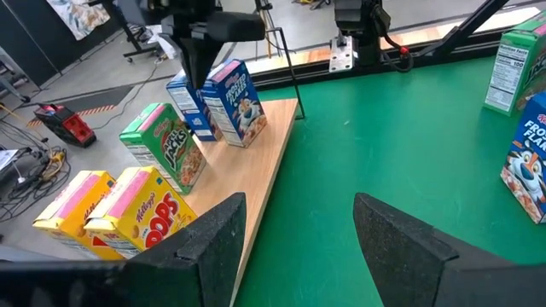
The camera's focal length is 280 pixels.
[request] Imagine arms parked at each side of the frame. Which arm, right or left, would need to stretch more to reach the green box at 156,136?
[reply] right
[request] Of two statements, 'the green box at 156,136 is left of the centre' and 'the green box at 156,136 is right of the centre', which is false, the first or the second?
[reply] the second
